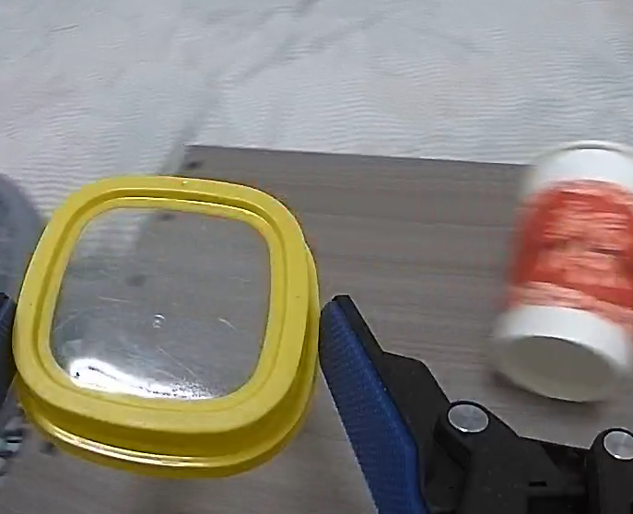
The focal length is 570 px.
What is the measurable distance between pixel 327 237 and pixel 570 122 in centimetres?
30.4

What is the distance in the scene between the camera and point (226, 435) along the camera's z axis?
102 millimetres

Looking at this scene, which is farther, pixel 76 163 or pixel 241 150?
pixel 76 163

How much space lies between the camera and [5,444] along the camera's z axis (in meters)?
0.213

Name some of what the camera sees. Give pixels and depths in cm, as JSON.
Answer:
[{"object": "tabletop", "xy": [399, 242], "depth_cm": 27.1}, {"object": "yellow-rimmed container", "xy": [166, 326], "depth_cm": 11.6}]

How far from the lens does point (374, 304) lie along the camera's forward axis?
25.1cm

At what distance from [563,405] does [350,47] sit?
44.7 centimetres

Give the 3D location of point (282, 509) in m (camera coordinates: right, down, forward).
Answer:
(-0.008, 0.094, 0.197)

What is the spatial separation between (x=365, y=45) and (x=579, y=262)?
17.24 inches

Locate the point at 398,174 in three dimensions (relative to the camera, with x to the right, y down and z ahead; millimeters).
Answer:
(44, -42, 299)

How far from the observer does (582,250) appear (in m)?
0.185

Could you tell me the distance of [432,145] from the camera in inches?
17.98

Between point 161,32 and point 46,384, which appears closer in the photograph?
point 46,384

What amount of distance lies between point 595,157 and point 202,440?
17.6 cm

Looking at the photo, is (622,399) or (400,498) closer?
(400,498)

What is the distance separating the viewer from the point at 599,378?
7.11 inches

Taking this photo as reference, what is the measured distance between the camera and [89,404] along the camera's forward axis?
0.100 metres

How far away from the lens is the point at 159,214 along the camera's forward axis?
128 millimetres
